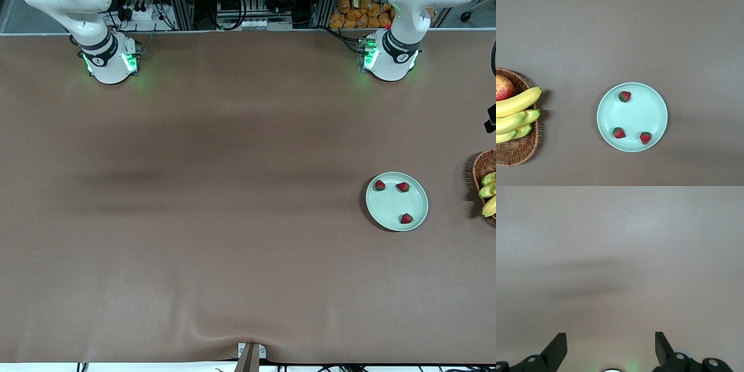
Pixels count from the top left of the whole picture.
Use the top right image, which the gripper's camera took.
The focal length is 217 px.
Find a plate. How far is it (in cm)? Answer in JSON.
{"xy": [639, 115], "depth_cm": 62.8}
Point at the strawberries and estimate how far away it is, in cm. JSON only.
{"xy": [618, 133], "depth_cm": 61.4}
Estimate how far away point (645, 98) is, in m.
0.618
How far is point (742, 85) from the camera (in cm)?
61.6
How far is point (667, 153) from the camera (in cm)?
65.3
